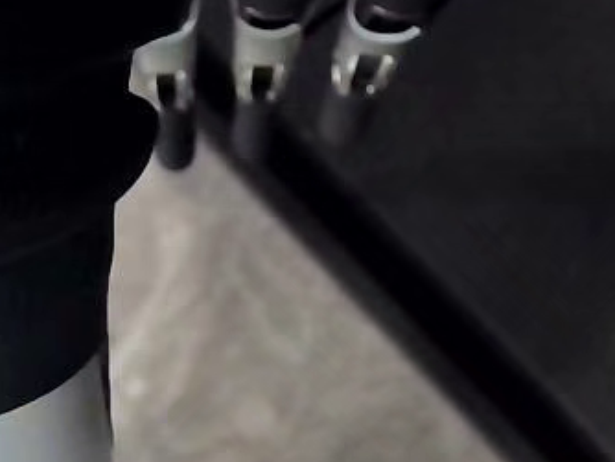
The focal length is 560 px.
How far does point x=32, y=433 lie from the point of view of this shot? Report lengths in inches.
2.5 in

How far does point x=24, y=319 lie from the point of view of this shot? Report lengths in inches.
2.2 in

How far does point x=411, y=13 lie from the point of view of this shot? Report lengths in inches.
4.6 in

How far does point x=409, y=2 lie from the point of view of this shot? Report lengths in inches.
4.1 in

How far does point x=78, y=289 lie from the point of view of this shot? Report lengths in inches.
2.4 in

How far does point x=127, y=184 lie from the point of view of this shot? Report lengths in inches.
2.4 in

